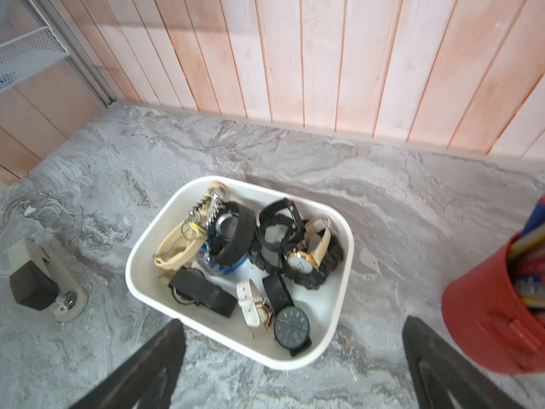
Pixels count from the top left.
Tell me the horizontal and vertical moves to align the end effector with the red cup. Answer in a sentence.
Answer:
Slide 164 mm right and 86 mm down.
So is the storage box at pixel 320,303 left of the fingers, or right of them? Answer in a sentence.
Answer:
For the storage box at pixel 320,303, it's right.
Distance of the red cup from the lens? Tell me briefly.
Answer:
Roughly 188 mm from the viewpoint.
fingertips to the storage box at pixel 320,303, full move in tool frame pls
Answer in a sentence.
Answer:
Move 27 mm right, 138 mm down and 135 mm forward.
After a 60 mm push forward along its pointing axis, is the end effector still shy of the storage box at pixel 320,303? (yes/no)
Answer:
Yes
